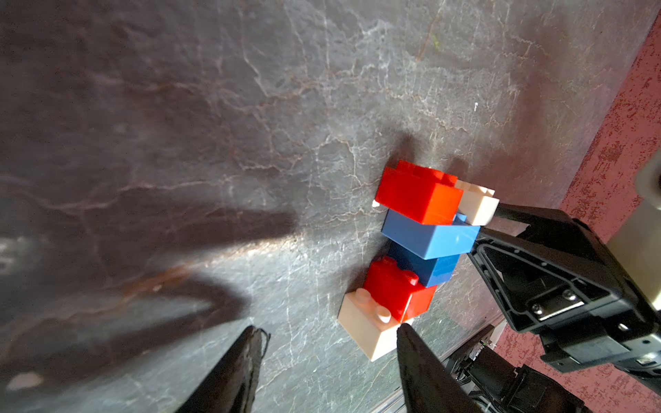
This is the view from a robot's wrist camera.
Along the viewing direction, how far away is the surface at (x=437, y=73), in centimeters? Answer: 13 cm
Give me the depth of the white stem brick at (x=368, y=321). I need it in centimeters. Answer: 13 cm
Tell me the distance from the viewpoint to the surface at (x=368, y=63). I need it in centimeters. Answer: 10 cm
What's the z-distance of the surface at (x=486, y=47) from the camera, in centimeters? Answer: 15 cm
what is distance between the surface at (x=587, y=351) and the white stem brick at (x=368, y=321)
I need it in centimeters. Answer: 15 cm
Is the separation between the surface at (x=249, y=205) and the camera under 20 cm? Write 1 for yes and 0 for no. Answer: 1
